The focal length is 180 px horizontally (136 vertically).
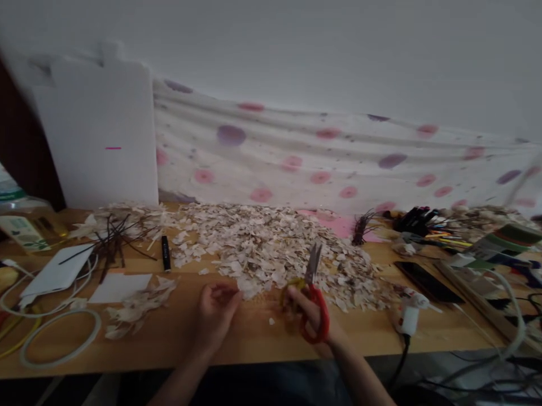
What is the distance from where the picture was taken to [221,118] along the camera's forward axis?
1.729 feet

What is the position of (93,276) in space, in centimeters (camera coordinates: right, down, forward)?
(-38.5, 21.2, 34.9)

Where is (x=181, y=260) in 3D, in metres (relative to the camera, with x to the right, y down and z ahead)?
(-0.233, 0.196, 0.438)

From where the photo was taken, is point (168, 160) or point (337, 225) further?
point (337, 225)

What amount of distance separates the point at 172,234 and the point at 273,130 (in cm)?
54.4

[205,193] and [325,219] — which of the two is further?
[325,219]

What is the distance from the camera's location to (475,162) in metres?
0.83

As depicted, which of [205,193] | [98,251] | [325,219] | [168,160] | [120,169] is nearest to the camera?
[98,251]

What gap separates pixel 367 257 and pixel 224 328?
498mm

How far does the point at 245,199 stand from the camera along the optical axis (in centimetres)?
75.4

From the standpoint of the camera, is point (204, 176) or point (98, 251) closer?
point (98, 251)

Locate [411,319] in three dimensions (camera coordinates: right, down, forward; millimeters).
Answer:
(280, 312, 390)

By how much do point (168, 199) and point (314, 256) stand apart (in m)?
0.64

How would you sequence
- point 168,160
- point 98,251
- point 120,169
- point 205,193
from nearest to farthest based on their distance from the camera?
point 98,251 < point 120,169 < point 168,160 < point 205,193

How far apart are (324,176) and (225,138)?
0.42m

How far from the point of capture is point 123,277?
0.37 meters

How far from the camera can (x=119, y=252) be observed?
16.74 inches

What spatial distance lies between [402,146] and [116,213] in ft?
3.29

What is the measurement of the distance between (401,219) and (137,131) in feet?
3.59

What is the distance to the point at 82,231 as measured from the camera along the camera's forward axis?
0.42 m

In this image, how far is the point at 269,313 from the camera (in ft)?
1.20

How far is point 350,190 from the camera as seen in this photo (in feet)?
2.71

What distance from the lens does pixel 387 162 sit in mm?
751
